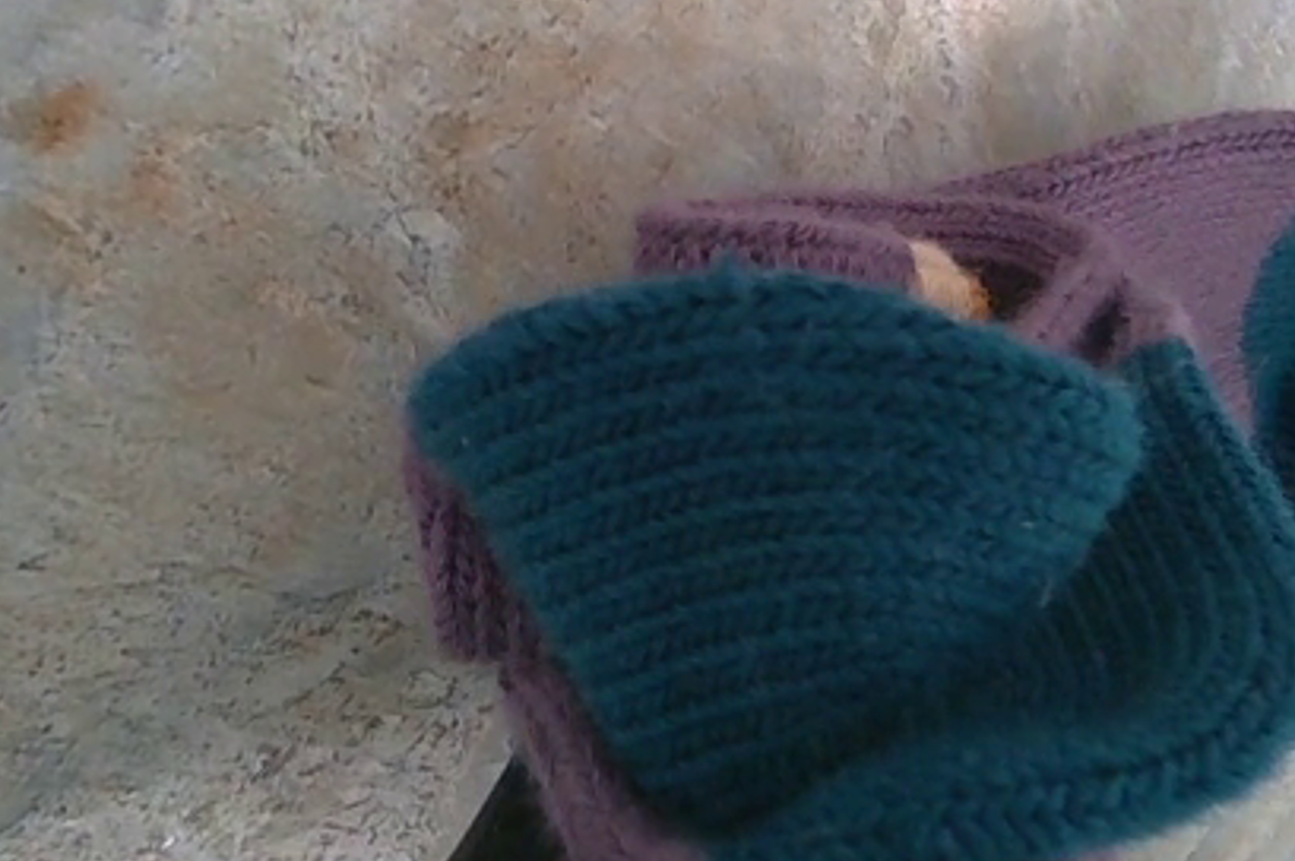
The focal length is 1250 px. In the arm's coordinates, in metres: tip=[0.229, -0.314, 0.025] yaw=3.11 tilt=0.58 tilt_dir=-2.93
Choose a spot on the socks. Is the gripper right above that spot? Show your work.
Socks: at (916, 561)
Spot straight below the gripper: (621, 555)
Offset right in the image ≈ -0.002 m
Offset up in the image ≈ 0.023 m
Image right, in the arm's axes = (cos(yaw), sin(yaw)) = (cos(3.11), sin(3.11)) = (-1.000, 0.032)
Image up, in the arm's axes = (-sin(yaw), cos(yaw)) = (-0.032, -1.000)
Move = offset right × image right + offset up × image up = -0.002 × (-1.000, 0.032) + 0.023 × (-0.032, -1.000) = (0.001, -0.023) m
Goal = tip + move = (0.229, -0.314) + (0.001, -0.023) = (0.230, -0.337) m
Length of the move = √(0.001² + (-0.023)²) = 0.023 m
Lined up (within 0.02 m)? 0.023 ≥ 0.02, so no
